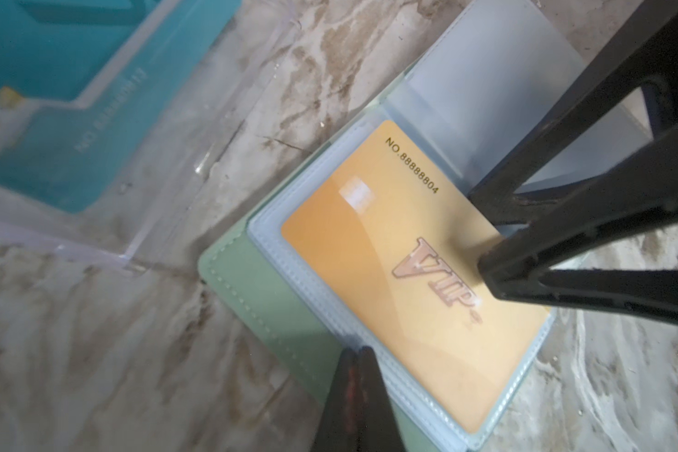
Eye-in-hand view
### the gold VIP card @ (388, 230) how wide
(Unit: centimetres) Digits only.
5.4

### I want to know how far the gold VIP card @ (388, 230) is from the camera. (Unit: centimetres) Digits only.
10.3

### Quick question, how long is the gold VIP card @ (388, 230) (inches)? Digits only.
3.4

